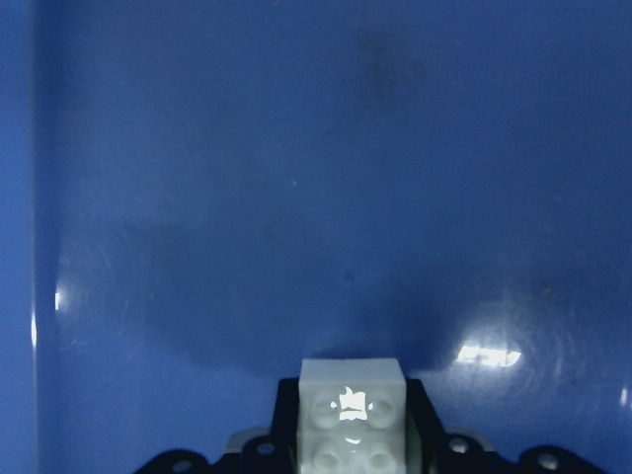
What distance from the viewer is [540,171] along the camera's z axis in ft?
0.47

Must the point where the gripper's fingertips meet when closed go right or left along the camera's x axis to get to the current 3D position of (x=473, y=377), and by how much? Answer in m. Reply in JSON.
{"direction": "right", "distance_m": 0.041}

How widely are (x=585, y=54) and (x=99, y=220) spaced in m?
0.16

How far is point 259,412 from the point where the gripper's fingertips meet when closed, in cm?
3.4

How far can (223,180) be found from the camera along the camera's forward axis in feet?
0.49

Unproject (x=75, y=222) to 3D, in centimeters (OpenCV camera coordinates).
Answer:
(-8.2, -0.5, 15.3)

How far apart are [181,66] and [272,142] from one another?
3.7 centimetres

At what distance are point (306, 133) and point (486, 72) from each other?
59mm

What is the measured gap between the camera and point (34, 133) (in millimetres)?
147

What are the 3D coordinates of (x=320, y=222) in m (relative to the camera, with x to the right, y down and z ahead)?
(0.000, -0.004, 0.150)

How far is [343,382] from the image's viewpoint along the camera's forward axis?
0.14m

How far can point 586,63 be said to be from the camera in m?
0.14

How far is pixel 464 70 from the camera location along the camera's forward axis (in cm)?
14.1

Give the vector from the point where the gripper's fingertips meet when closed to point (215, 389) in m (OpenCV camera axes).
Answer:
(-0.049, -0.004, 0.001)

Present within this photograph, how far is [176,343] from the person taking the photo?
15.9cm

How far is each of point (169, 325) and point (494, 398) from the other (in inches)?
4.54

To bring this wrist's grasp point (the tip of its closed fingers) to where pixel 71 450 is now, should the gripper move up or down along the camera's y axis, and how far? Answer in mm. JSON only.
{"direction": "down", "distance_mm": 21}

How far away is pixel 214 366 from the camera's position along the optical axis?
0.16 metres

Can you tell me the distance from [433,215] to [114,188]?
10.5 centimetres

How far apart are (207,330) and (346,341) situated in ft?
0.16

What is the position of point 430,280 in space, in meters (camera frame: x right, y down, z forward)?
(0.036, 0.015, 0.152)

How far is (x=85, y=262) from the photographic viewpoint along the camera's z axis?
15.5cm
